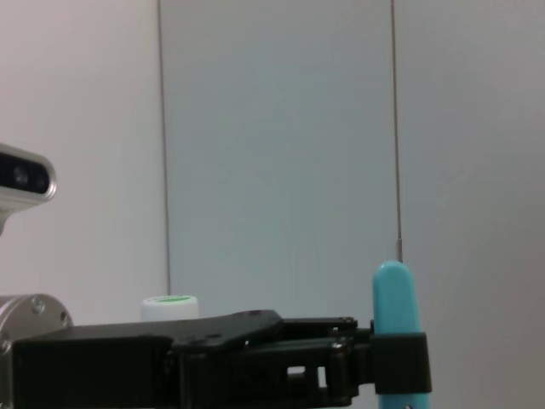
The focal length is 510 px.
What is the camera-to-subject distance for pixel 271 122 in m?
0.63

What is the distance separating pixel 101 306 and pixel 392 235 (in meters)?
0.45

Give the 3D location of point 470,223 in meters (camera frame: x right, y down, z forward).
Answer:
(0.170, 0.016, 0.459)

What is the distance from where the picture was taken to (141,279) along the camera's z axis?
30.50 inches

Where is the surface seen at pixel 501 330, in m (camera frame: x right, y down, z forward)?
(0.188, 0.105, 0.440)

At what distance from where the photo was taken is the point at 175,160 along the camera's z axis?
2.558 feet

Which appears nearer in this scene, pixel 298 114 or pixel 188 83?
pixel 298 114

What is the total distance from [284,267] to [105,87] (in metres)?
0.38

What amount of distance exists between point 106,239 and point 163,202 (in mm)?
102

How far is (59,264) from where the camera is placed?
0.71m

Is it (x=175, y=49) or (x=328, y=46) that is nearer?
(x=328, y=46)

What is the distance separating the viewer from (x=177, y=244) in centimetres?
77.9

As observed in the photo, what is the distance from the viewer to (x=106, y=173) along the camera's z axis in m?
0.75

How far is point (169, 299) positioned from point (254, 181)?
1.220 ft

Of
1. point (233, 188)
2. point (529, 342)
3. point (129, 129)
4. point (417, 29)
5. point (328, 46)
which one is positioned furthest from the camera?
point (129, 129)

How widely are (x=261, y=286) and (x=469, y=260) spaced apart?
272 mm

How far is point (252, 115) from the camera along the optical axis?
0.66 meters

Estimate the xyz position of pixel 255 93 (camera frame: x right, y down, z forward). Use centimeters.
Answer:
(-2.9, -14.2, 65.2)

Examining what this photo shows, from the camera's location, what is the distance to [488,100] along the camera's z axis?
0.45m

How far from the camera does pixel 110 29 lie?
2.479 feet

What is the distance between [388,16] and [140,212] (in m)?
0.46

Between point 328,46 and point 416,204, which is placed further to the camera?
point 328,46

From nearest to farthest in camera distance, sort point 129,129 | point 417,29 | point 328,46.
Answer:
point 417,29 → point 328,46 → point 129,129
